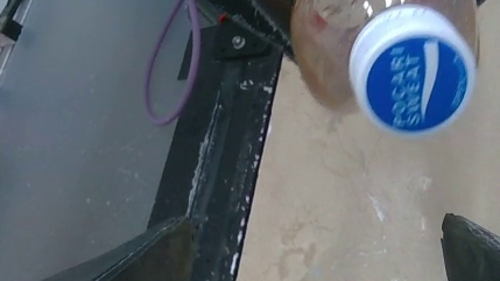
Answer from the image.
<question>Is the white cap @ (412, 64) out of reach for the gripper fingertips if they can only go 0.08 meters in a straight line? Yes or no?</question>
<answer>no</answer>
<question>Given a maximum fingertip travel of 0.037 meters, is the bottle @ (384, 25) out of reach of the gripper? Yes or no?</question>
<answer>yes</answer>
